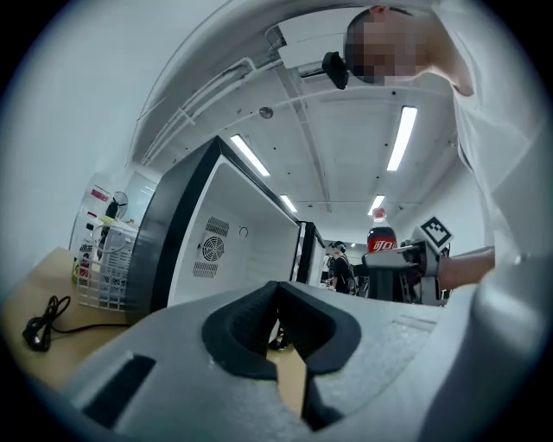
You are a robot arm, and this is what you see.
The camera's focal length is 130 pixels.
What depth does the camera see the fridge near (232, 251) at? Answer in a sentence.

From where the picture was taken, the fridge near (232, 251) is about 482 mm away.

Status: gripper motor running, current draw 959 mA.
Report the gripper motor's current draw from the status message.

The gripper motor is drawing 959 mA.

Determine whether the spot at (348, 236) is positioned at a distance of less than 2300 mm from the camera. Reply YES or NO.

NO.

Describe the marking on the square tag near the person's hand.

A black-and-white blocky marker pattern

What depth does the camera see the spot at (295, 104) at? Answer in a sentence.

From where the picture was taken, the spot at (295, 104) is about 1813 mm away.

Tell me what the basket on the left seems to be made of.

The basket seems to be made of white plastic.

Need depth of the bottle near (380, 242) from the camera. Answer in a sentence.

From the viewpoint of this photo, the bottle near (380, 242) is 204 mm away.

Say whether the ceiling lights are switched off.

No, they're lit.

